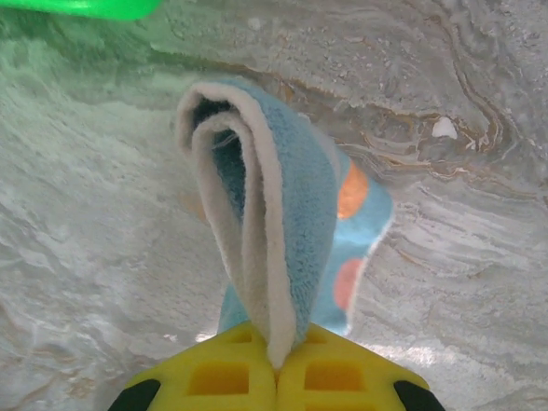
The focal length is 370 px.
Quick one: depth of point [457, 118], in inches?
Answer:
Along the camera's viewing axis, point [457, 118] is 12.0 inches out.
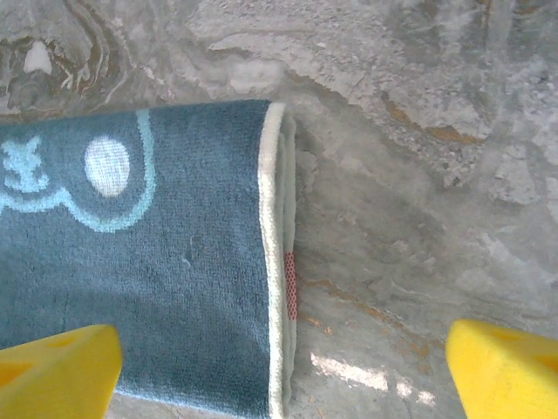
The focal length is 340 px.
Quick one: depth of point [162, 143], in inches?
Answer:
Along the camera's viewing axis, point [162, 143] is 5.5 inches out.
